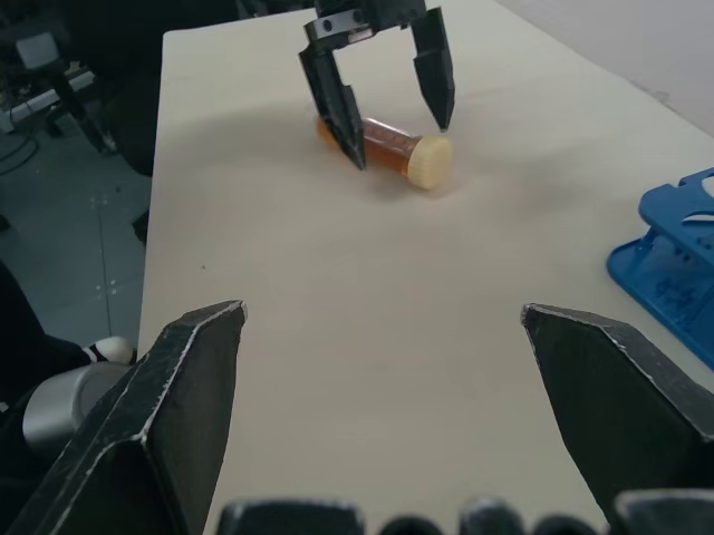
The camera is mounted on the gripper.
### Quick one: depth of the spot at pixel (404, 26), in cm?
26.0 cm

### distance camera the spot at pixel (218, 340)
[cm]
8.1 cm

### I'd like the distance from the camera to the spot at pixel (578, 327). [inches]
3.1 in

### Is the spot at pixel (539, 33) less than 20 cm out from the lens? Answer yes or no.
No

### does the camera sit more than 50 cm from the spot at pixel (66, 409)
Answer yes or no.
No

